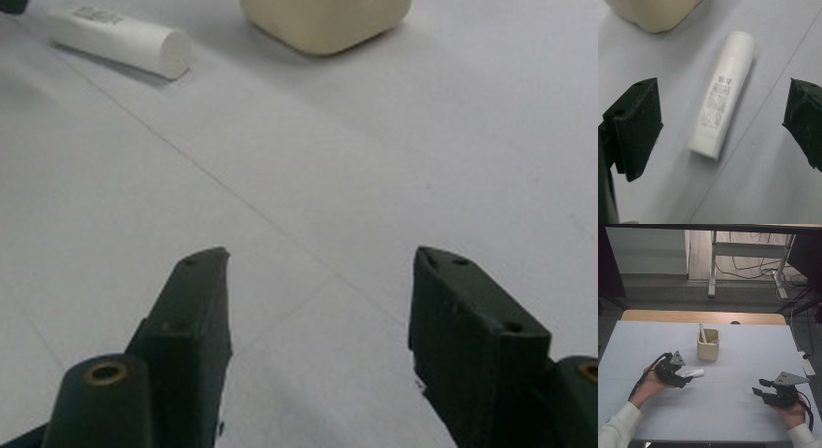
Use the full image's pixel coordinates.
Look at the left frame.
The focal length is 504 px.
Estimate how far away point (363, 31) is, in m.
0.265
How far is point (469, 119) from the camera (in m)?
0.238
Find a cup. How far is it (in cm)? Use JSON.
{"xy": [326, 12], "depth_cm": 24.6}
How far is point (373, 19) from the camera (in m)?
0.264
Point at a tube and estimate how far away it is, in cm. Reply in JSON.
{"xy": [121, 40], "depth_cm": 26.1}
